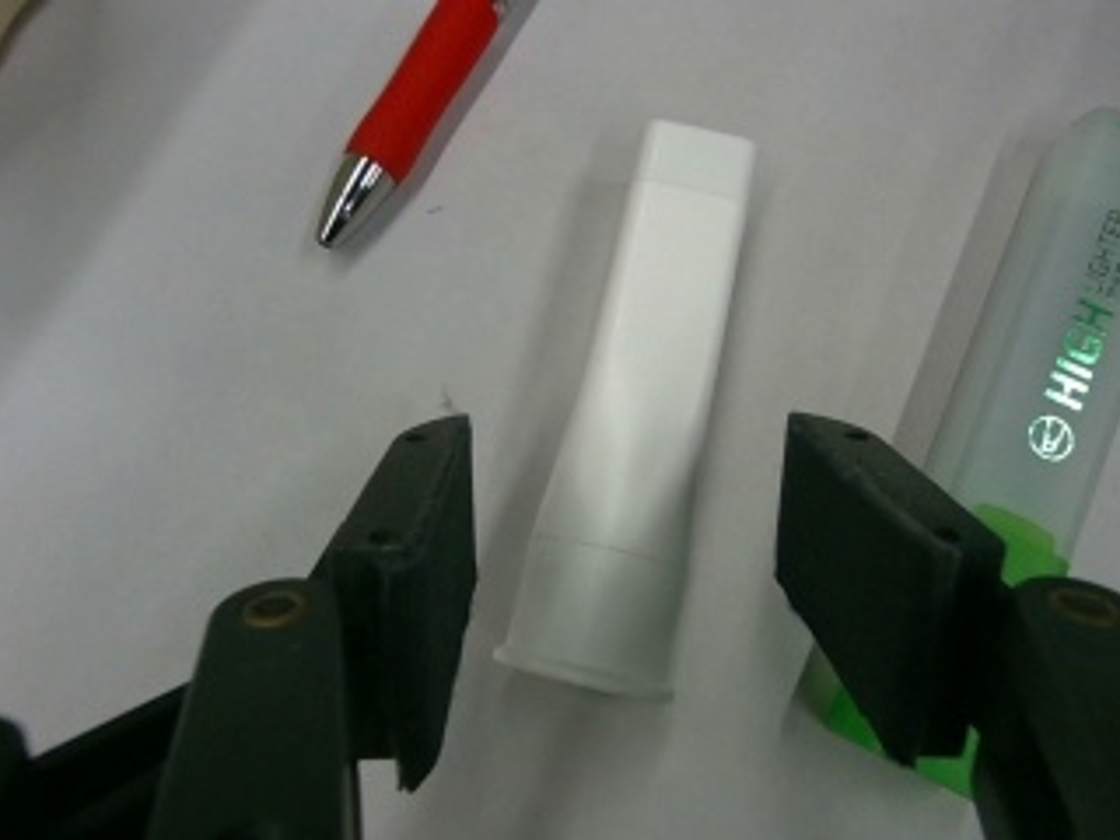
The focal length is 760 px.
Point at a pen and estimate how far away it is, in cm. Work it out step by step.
Pixel: (369, 190)
Edges: (378, 100), (428, 132)
Apparent size = √((428 − 378)² + (132 − 100)²) = 59 px
Physical size ≈ 1.0 cm
Distance from the camera = focal length × physical size ÷ apparent size = 760 × 1.0 ÷ 59 = 12.9 cm
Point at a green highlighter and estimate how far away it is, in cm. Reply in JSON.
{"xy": [1034, 411], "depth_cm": 12.1}
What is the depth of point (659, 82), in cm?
14.9
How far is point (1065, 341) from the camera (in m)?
0.12
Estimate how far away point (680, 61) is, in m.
0.15
